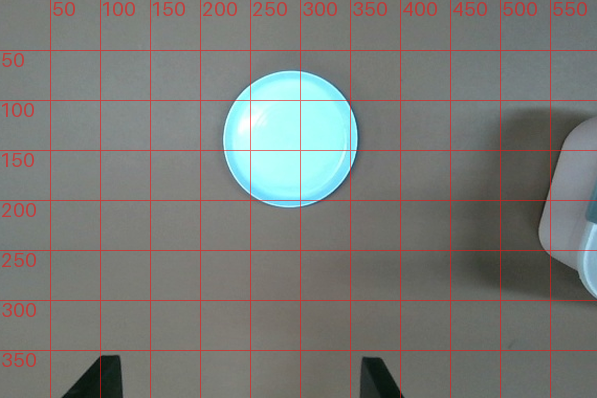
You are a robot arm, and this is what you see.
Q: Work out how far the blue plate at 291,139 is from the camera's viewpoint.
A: The depth is 572 mm.
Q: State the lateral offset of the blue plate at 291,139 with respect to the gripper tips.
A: 45 mm right to line up with the blue plate at 291,139.
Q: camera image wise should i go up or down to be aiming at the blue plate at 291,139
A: It's up.
